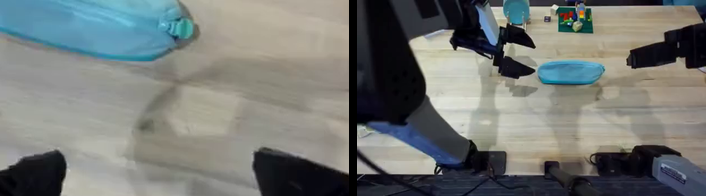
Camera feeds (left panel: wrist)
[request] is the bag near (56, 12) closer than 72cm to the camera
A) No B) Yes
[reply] B)
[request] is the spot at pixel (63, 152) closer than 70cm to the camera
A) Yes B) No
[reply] A)
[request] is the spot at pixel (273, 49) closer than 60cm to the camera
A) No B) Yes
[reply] B)
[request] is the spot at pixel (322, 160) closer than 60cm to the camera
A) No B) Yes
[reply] B)
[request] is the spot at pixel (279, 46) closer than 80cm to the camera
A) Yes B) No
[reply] A)
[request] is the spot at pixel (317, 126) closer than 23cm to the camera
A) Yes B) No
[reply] B)
